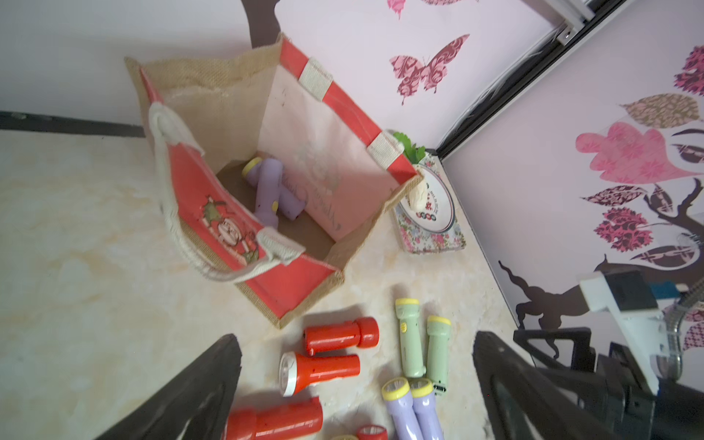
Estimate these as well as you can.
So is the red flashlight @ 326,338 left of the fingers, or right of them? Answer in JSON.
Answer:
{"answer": "left"}
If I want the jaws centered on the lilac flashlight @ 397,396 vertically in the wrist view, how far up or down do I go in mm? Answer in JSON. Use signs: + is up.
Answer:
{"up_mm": -326}
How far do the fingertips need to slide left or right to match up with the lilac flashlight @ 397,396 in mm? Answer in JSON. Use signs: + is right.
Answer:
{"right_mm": 65}
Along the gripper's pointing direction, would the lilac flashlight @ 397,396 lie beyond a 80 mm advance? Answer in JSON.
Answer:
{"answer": true}
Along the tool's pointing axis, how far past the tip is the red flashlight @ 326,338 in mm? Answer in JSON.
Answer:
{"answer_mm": 190}
